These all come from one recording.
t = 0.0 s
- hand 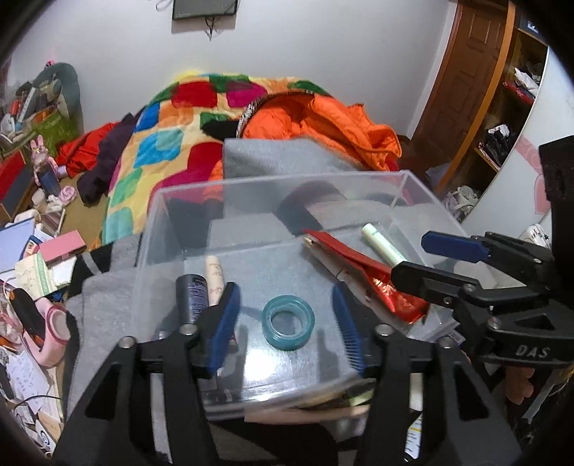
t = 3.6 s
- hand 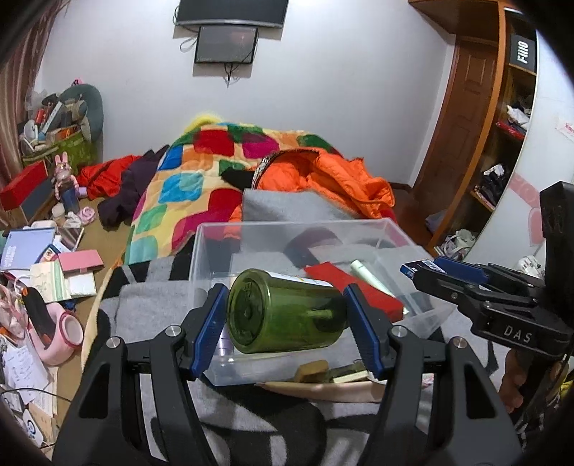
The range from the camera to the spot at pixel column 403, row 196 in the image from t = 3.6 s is 87.0 in.
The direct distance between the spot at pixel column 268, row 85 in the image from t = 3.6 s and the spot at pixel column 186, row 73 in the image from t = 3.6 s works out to 24.3 in.
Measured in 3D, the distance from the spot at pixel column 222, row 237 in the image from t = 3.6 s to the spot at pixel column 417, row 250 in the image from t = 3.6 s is 9.3 in.
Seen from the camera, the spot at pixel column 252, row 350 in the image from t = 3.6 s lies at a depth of 3.5 in.
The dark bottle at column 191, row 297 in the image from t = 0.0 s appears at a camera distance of 5.8 in.
